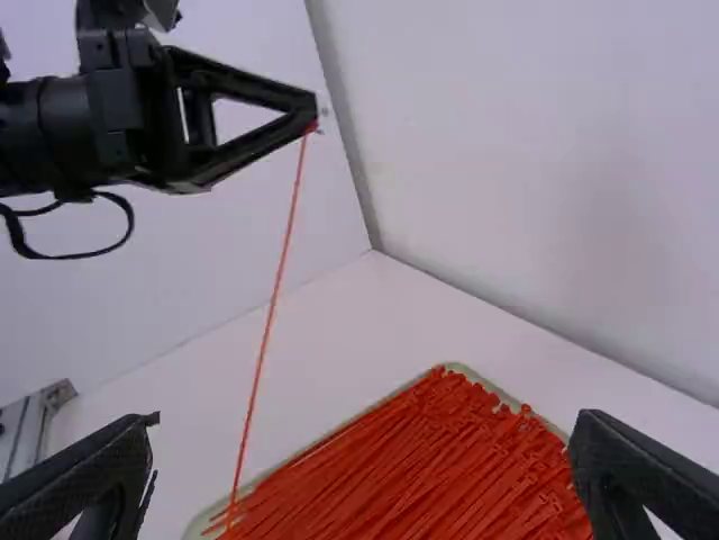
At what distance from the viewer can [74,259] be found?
0.693 metres

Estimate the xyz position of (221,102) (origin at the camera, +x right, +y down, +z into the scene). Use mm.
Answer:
(-235, -290, 740)

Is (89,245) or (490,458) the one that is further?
(89,245)

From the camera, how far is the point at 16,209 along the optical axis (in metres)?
0.639

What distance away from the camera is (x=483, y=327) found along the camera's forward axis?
642mm

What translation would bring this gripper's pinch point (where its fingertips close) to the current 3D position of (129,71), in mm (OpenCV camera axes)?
(-105, -127, 102)

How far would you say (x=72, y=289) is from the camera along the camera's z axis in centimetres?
70.8

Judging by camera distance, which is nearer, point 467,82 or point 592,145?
point 592,145

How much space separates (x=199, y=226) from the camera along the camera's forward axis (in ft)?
2.552

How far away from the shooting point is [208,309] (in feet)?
2.708

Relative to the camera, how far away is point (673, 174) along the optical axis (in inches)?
16.04

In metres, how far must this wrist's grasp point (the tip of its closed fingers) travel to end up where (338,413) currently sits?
0.486

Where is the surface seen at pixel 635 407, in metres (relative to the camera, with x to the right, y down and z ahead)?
(0.290, 0.140, 0.461)

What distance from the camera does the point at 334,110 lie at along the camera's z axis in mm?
847

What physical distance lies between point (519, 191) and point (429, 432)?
1.068ft

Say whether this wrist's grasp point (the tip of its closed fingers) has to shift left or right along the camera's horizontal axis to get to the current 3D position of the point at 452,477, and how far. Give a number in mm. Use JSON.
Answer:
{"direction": "right", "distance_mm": 87}

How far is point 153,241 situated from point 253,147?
1.945 feet

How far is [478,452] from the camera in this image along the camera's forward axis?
438mm

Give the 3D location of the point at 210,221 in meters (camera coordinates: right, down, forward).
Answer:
(-0.268, -0.097, 0.785)

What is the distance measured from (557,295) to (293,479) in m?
0.408

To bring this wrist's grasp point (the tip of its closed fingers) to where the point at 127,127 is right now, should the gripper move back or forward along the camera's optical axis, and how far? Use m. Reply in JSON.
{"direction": "forward", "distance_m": 0.104}

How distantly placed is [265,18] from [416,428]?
689mm

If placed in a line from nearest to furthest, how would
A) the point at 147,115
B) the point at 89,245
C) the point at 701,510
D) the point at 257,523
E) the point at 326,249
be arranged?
the point at 701,510
the point at 147,115
the point at 257,523
the point at 89,245
the point at 326,249

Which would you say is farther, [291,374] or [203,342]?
[203,342]

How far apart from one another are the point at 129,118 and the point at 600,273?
50.9 centimetres

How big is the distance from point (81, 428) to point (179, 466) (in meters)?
0.233

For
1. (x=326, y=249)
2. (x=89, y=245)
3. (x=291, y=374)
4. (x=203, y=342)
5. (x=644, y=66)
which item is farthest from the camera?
(x=326, y=249)
